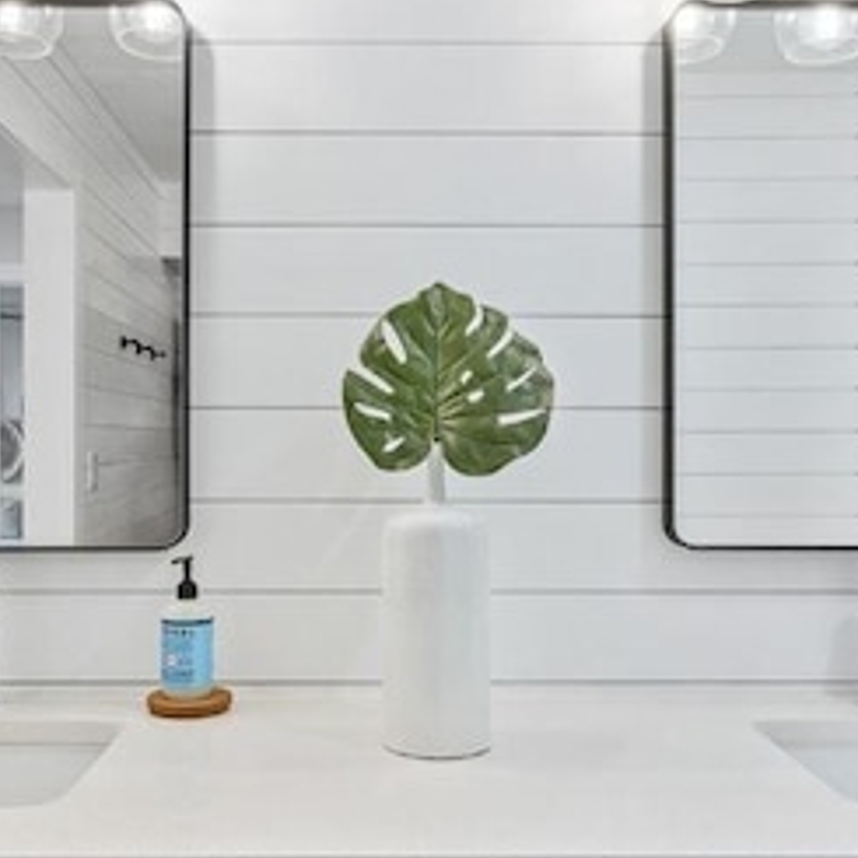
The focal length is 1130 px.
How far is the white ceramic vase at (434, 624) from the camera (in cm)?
125.5
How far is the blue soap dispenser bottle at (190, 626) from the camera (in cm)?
140.9
